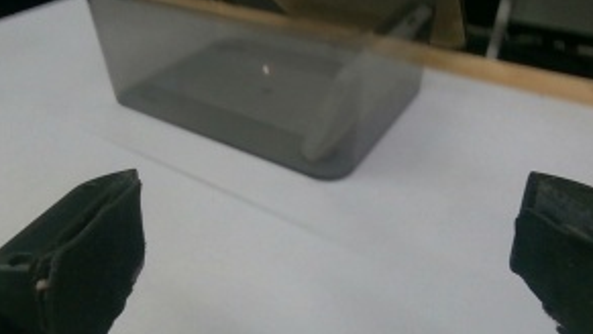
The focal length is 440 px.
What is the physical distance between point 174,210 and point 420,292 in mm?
150

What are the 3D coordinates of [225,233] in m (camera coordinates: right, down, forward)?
(-0.042, 0.039, 0.257)

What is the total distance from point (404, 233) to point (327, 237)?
0.147 ft

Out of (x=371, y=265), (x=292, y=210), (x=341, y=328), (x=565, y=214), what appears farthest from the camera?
(x=292, y=210)

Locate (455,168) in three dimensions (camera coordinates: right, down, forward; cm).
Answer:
(10.8, 0.1, 30.4)

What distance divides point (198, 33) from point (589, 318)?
0.849 feet

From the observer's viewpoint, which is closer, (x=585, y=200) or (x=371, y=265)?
(x=585, y=200)

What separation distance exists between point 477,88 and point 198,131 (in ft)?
0.800

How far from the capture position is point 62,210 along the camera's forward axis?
72mm

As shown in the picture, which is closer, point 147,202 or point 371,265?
point 371,265

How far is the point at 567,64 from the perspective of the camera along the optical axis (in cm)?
181.6

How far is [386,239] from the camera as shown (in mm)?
253

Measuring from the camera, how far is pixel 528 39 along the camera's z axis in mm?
1720

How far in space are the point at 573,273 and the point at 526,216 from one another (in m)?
0.014

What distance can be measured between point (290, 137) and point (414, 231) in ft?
0.313

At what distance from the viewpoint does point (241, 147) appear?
12.48 inches

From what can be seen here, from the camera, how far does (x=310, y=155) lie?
11.21 inches

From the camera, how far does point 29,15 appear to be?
56.6cm

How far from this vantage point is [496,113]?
362 mm

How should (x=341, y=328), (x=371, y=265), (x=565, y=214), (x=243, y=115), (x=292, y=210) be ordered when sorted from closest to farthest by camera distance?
(x=565, y=214), (x=341, y=328), (x=371, y=265), (x=292, y=210), (x=243, y=115)

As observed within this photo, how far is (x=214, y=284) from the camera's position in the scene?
22.8 centimetres

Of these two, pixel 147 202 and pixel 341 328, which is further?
pixel 147 202

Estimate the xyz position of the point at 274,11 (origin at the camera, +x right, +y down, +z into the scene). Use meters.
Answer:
(-0.023, -0.155, 0.441)
